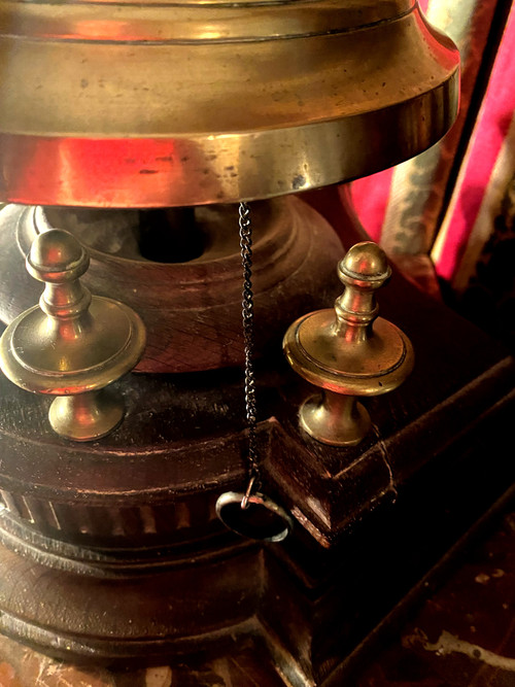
Operator: What does the metal chain located at column 249, row 345 measure lengthwise in centimetres? Roughly is fine. Write numbers in words.
Robot: Ten centimetres.
Operator: Compute the real length of the small metal ring located at column 246, row 513. I need it in centimetres. Roughly is fine. Write numbers in words.
Robot: Three centimetres.
Operator: Which is largest, the brass ring base located at column 86, row 415 or the brass finial knob located at column 349, row 352?
Robot: The brass finial knob.
Operator: 3 centimetres wide hole, the brass finial knob located at column 349, row 352 pass or not
Return a boolean.
Robot: False
